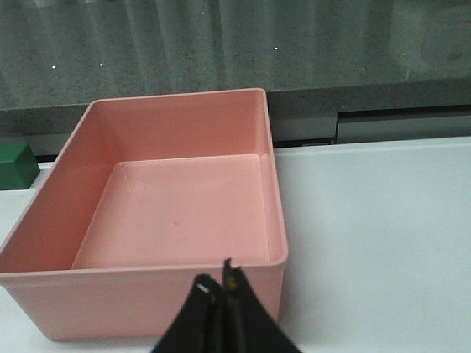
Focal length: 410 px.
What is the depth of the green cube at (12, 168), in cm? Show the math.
Actual size ≈ 7.1 cm
Edges: (1, 145), (22, 189)
Size in the image = √((22 - 1)² + (189 - 145)²) = 49 px
Distance = focal length · actual size / size in the image = 410 · 7.1 / 49 = 59.4 cm
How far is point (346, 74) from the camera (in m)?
0.585
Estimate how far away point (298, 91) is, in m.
0.565
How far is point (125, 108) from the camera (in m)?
0.570
